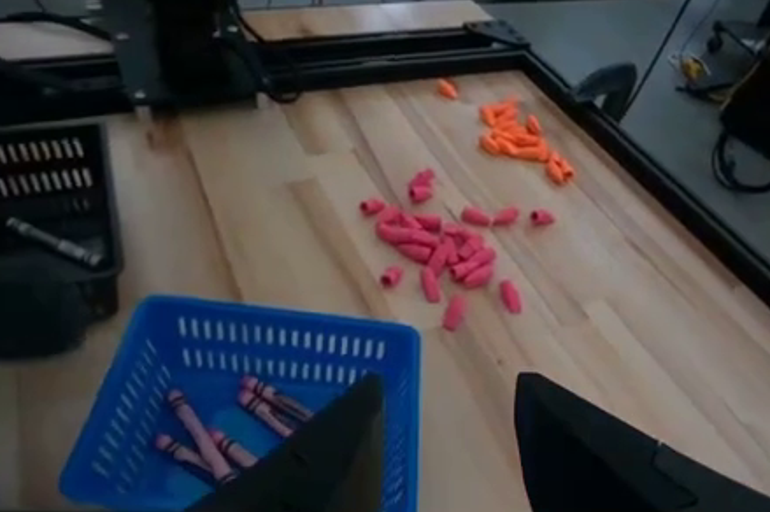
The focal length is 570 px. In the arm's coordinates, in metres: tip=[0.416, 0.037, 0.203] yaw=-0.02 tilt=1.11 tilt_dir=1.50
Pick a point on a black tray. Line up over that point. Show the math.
Black tray: at (9, 239)
Going straight down, the gripper lands: below the image
Offset right in the image: about -0.262 m
Offset up in the image: about 0.233 m
Image right, in the arm's axes = (cos(yaw), sin(yaw)) = (cos(-0.02), sin(-0.02)) = (1.000, -0.020)
Image up, in the arm's axes = (-sin(yaw), cos(yaw)) = (0.020, 1.000)
Move = offset right * image right + offset up * image up = -0.262 * (1.000, -0.020) + 0.233 * (0.020, 1.000) = (-0.257, 0.238) m
Goal = tip + move = (0.416, 0.037) + (-0.257, 0.238) = (0.159, 0.275) m
Length of the move = sqrt((-0.257)^2 + 0.238^2) = 0.350 m
Lined up already (within 0.02 m)? 0.350 >= 0.02, so no
